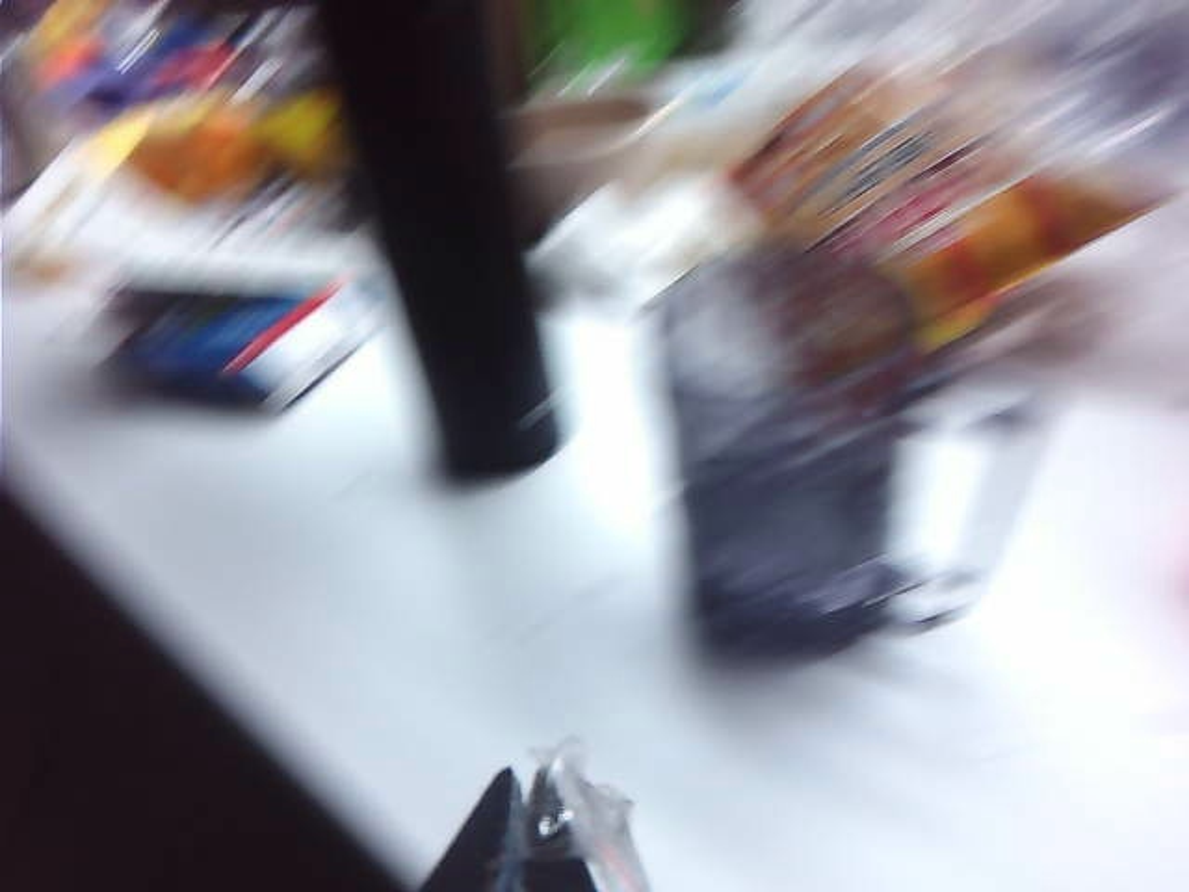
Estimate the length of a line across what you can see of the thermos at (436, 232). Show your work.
Physical size ~ 4.9 cm
Edges: (379, 246), (516, 214)
Size in the image = sqrt((516 - 379)**2 + (246 - 214)**2) = 141 px
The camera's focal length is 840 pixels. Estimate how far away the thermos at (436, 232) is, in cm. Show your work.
Distance = focal length * physical size / size in the image = 840 * 4.9 / 141 = 29.2 cm
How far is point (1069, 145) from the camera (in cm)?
33.4
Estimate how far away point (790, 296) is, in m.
0.25
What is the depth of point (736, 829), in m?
0.22
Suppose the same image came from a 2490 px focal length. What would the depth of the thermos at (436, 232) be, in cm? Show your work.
Distance = focal length * physical size / size in the image = 2490 * 4.9 / 141 = 86.5 cm
